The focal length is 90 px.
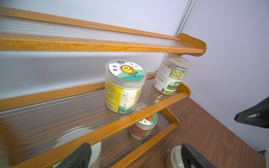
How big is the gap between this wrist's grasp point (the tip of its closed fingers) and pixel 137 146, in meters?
0.260

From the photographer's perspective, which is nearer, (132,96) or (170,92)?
(132,96)

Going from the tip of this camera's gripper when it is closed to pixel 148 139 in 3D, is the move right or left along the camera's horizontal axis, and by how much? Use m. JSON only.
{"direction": "right", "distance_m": 0.052}

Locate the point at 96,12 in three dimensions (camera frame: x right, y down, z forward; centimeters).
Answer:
(-14.3, -26.7, 35.4)

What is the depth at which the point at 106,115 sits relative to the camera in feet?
0.654

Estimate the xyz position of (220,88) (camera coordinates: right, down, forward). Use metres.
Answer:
(0.484, -0.004, 0.526)

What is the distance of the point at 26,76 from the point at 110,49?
0.422 metres

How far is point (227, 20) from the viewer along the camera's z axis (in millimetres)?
468

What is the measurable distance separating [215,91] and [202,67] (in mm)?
148

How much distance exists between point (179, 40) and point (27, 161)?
0.429 meters

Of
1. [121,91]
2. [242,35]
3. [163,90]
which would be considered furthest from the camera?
[242,35]

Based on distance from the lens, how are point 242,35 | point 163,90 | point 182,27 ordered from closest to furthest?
1. point 163,90
2. point 242,35
3. point 182,27

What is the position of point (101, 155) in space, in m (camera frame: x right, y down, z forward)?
(-0.096, 0.183, 0.277)

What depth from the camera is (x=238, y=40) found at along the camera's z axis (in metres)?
0.450

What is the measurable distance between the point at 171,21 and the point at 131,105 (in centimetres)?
62.5

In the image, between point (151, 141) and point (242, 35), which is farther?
point (242, 35)

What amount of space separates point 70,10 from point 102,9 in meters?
0.109

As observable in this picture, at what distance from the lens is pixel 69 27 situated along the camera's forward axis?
13.6cm

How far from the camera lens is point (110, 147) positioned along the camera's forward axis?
0.975 ft

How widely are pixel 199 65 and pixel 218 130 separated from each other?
1.148 feet

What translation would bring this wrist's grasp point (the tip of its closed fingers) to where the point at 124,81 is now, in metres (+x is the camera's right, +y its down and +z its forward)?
(-0.017, -0.063, 0.073)

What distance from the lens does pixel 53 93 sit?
0.204m

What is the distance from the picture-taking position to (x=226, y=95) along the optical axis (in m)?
0.515

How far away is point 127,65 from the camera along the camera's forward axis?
20.7 cm

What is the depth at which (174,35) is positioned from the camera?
26.55 inches

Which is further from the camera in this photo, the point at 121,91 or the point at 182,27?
the point at 182,27

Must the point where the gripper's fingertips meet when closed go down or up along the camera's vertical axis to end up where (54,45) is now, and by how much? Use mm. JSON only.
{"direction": "up", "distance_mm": 88}
